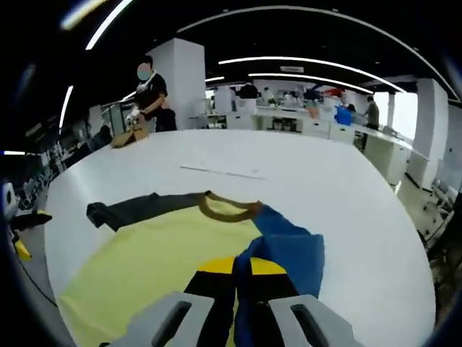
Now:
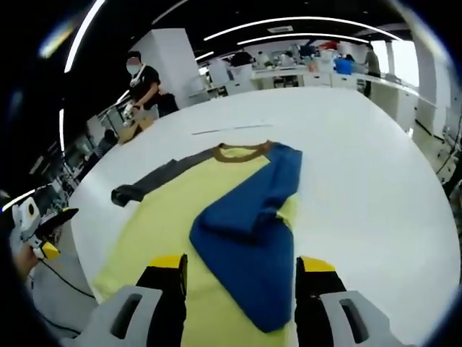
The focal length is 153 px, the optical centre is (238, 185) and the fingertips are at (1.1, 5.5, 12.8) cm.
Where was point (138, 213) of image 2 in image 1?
[111, 245]
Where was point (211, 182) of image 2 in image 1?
[191, 237]
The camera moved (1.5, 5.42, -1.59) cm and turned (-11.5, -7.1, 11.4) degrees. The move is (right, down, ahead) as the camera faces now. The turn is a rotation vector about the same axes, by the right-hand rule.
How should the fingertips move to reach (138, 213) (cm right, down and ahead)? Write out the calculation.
Match in image 1: (111, 245)
Lens distortion: too large to triangulate
Depth ≈ 27.5 cm
Right of the camera ≈ -21.5 cm
Down from the camera ≈ 5.9 cm
Offset = (right, down, depth) - fingertips = (-21.5, 5.9, 27.5) - (1.1, 5.5, 12.8) = (-22.6, 0.4, 14.7) cm
Would the fingertips close on that exact spot? no
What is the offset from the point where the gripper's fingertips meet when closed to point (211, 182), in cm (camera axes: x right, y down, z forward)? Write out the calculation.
Match in image 1: (191, 237)
Lens distortion: too large to triangulate
Depth ≈ 27.9 cm
Right of the camera ≈ -5.1 cm
Down from the camera ≈ -0.6 cm
Offset = (right, down, depth) - fingertips = (-5.1, -0.6, 27.9) - (1.1, 5.5, 12.8) = (-6.2, -6.1, 15.1) cm
Would the fingertips close on that exact spot? no
